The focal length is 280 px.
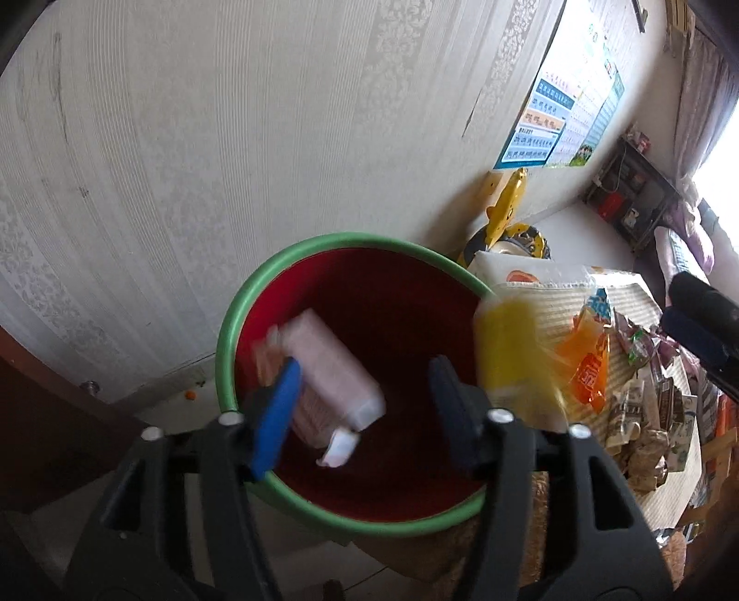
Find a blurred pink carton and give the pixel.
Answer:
[333, 364]

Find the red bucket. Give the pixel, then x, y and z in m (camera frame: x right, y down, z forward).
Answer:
(369, 296), at (0.002, 0.006, 0.297)

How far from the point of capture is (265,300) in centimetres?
21.3

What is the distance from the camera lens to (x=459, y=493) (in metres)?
0.151

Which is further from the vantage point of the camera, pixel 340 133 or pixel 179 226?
pixel 340 133

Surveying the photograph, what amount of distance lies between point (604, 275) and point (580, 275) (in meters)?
0.094

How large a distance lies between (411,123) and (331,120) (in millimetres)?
143

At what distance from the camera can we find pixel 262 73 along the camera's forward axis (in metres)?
0.212

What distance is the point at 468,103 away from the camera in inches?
15.91

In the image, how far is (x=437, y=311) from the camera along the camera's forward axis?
0.943ft

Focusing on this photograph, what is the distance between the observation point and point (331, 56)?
0.769 feet

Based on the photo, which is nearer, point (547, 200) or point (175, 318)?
point (175, 318)

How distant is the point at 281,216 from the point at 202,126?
187 mm

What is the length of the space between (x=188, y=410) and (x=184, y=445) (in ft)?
2.115

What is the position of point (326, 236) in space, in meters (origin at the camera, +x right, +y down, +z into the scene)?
(-0.035, -0.047, 0.242)

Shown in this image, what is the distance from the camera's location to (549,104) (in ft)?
1.744

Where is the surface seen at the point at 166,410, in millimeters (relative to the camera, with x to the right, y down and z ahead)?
(-486, 289, 515)

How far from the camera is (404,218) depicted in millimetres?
587

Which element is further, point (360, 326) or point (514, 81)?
point (514, 81)
